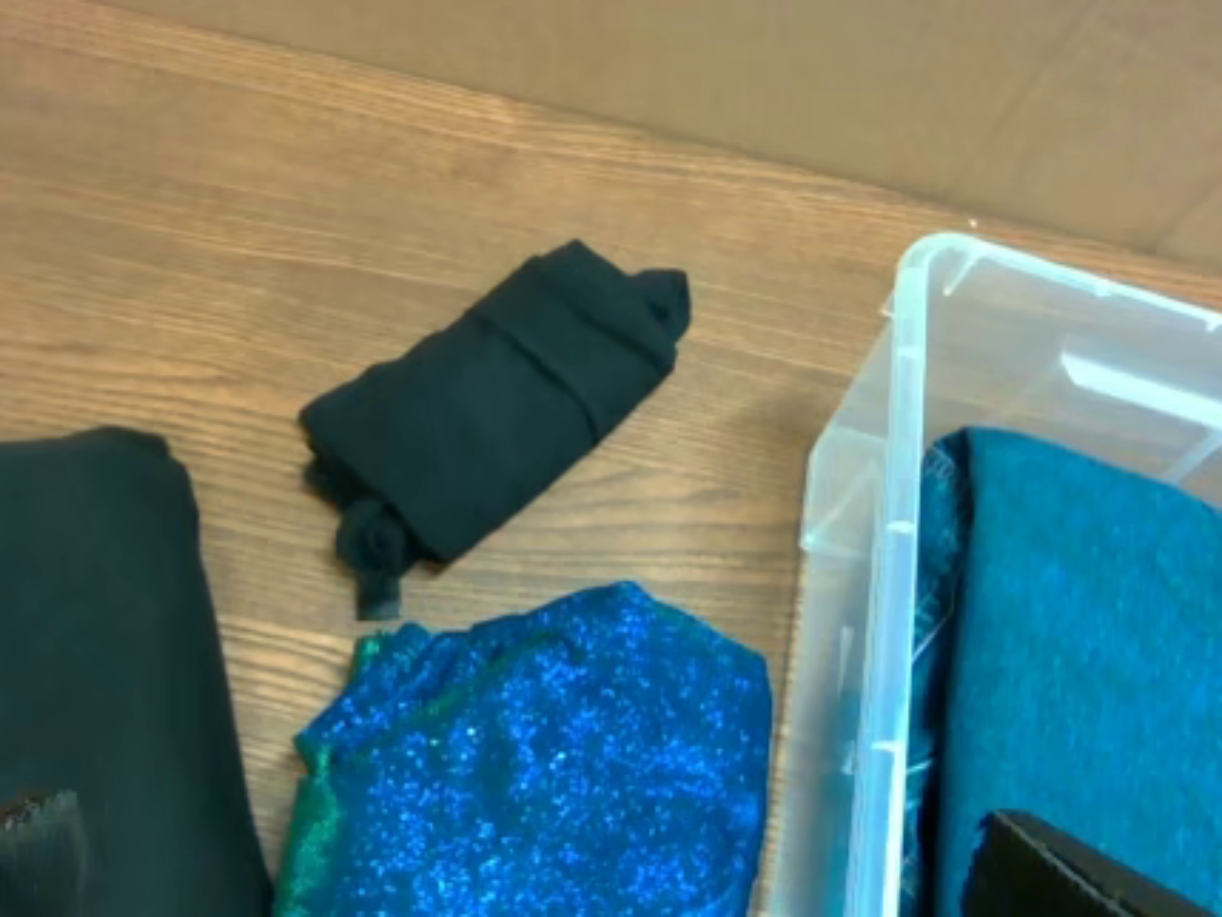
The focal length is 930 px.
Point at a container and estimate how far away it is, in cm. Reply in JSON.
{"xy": [1041, 351], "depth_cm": 42.0}
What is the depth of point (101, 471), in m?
0.369
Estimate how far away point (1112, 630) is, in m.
0.383
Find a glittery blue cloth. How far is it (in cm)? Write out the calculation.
Position in the image: (528, 827)
Edge pixels: (297, 803), (764, 803)
Apparent size = 764 - 297 = 467 px
Actual size ≈ 17.4 cm
Depth = focal length · actual size / apparent size = 930 · 17.4 / 467 = 34.7 cm
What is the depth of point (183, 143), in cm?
53.3
